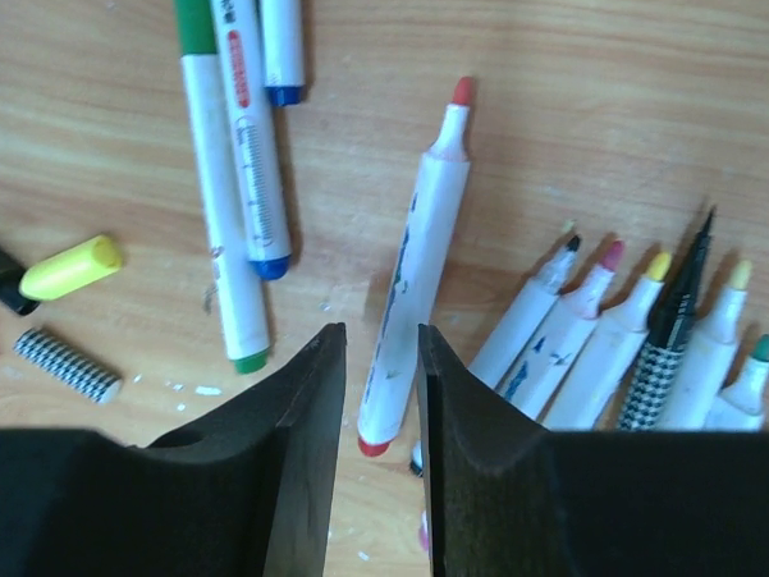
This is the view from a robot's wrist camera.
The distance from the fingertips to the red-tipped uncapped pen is 21 millimetres.
